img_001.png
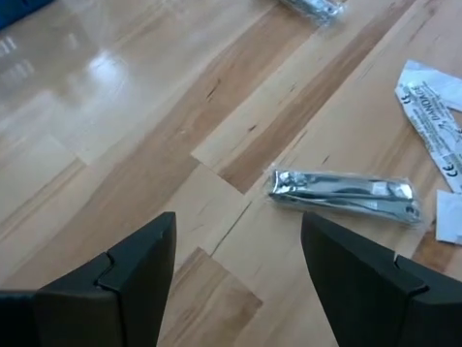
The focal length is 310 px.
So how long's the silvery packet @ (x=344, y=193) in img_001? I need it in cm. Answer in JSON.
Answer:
{"estimate_cm": 8.0}
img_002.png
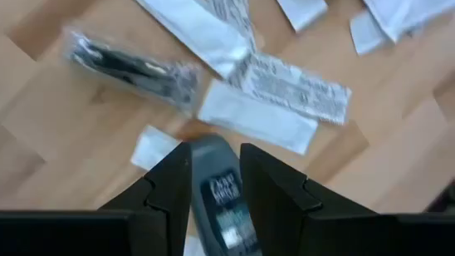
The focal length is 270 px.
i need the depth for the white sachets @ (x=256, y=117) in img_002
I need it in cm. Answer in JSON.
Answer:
{"estimate_cm": 18.7}
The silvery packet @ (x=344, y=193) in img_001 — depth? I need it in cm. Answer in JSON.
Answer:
{"estimate_cm": 17.4}
